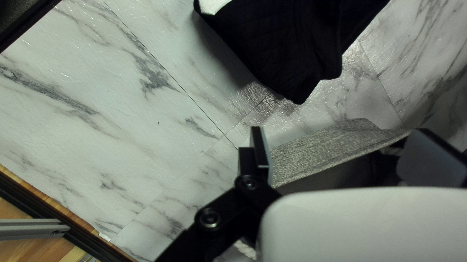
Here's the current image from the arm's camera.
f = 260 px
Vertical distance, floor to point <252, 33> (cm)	8.9
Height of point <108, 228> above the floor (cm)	0.0
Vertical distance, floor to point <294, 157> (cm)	6.6
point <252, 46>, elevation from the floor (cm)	8.7
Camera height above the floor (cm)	42.6
